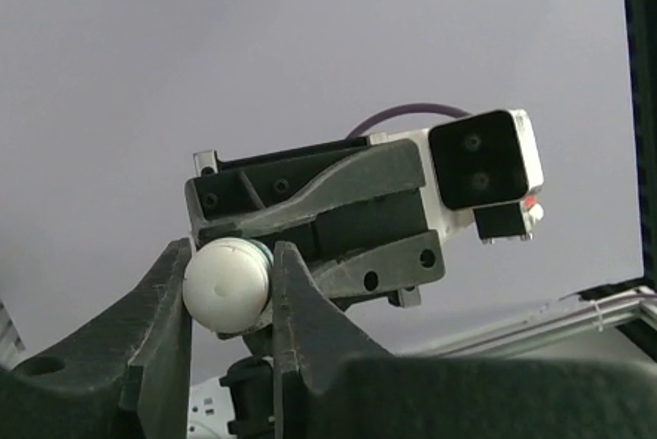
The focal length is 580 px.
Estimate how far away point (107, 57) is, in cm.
74.4
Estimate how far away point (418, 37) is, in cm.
74.3
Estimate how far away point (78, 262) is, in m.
0.827
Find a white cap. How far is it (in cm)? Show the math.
Pixel: (228, 276)
Edge pixels: (222, 332), (230, 239)
Size in pixels = sqrt((230 - 222)^2 + (332 - 239)^2) = 93 px
Actual size ≈ 1.9 cm
Depth = focal length * actual size / size in pixels = 580 * 1.9 / 93 = 11.8 cm
